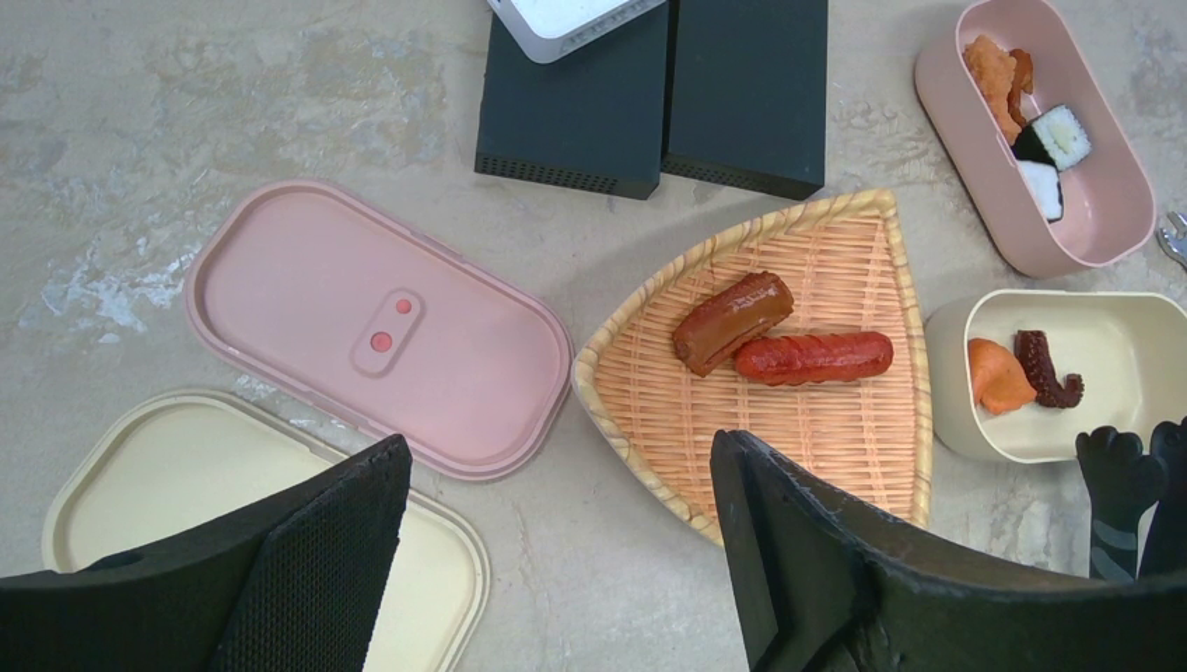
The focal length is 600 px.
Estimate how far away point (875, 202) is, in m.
0.341
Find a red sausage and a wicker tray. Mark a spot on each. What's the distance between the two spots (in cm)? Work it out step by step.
Red sausage: pixel (792, 360), depth ≈ 32.3 cm
Wicker tray: pixel (851, 427), depth ≈ 35.3 cm
Gap across the image ≈ 6.0 cm
Depth gap = 35.3 - 32.3 = 3.0 cm
Total distance = √(gap across the image² + depth gap²) = √(6.0² + 3.0²) = 6.7 cm
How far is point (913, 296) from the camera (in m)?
0.354
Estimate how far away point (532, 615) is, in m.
0.304
